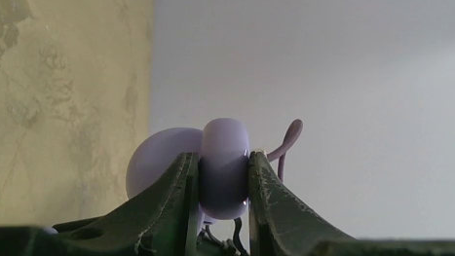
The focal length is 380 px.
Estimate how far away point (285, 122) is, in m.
0.815
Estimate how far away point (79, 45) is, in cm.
39.4
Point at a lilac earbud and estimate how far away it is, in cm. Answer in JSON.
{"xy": [224, 155], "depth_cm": 14.0}
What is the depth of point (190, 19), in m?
0.831
